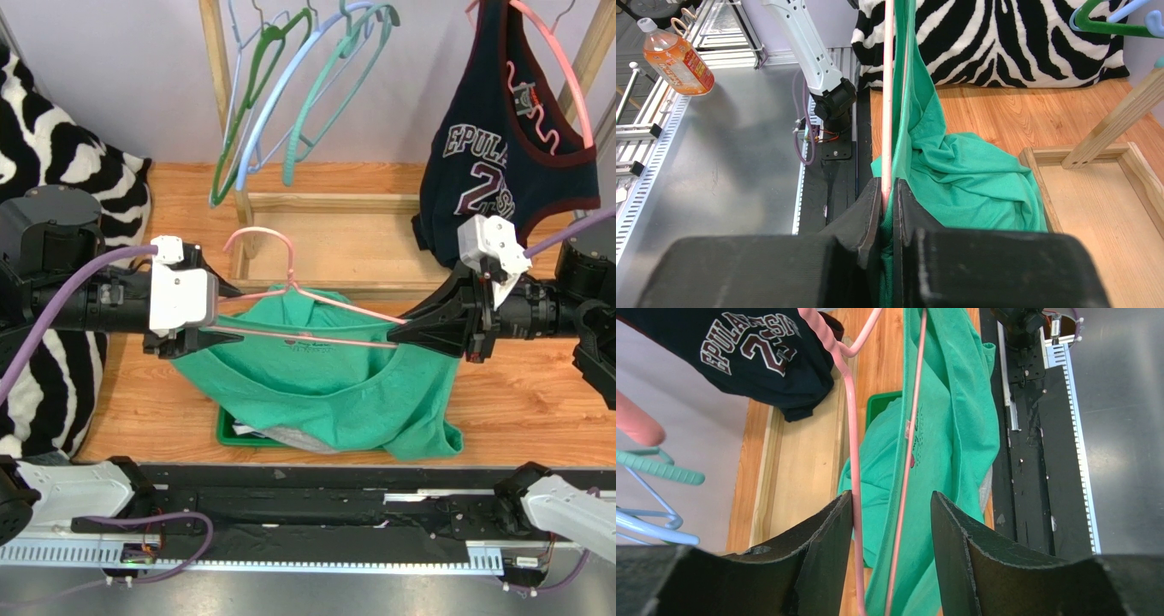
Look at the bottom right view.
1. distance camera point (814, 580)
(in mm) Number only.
76
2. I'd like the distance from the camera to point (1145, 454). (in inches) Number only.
18.6
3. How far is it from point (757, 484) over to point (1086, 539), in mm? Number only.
781
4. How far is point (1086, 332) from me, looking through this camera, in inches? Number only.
21.9
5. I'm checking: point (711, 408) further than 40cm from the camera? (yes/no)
Yes.
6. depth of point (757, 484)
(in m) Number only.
0.778
